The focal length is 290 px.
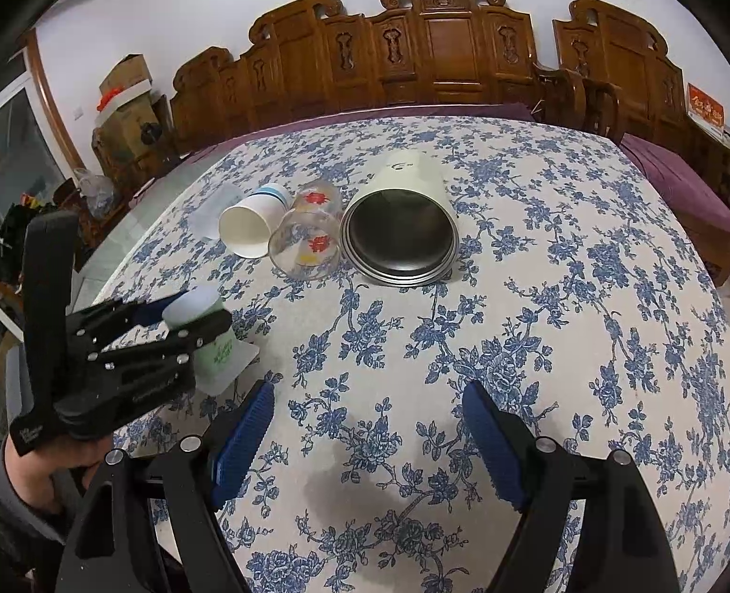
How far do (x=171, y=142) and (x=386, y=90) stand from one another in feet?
4.967

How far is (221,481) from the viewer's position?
65mm

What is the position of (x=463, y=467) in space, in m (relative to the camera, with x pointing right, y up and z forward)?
(0.060, -0.102, 0.146)

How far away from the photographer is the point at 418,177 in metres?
0.207

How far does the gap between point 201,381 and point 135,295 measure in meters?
0.284

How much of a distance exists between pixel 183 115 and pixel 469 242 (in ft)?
6.844

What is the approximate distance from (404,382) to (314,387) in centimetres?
6.5

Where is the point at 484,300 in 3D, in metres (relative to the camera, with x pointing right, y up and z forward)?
(0.096, -0.002, 0.222)

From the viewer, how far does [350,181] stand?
0.395 metres

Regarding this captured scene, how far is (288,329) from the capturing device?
0.800ft

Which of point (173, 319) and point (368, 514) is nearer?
point (368, 514)

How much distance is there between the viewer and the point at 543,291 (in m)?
0.214

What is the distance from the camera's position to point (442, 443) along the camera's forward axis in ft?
0.523

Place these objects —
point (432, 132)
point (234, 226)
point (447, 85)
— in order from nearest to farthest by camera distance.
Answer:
point (234, 226) → point (432, 132) → point (447, 85)

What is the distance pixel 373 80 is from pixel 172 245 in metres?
1.125

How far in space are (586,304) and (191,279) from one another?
0.436 meters

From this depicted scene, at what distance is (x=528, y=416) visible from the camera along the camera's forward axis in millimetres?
156

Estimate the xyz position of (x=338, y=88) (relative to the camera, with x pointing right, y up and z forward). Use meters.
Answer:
(-0.126, 0.964, 1.102)

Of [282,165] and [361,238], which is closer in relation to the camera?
[361,238]

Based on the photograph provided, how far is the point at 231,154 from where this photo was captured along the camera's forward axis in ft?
2.224

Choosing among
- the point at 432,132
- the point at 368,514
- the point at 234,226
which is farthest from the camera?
the point at 432,132

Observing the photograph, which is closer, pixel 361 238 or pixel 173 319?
pixel 173 319

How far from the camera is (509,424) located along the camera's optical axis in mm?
84
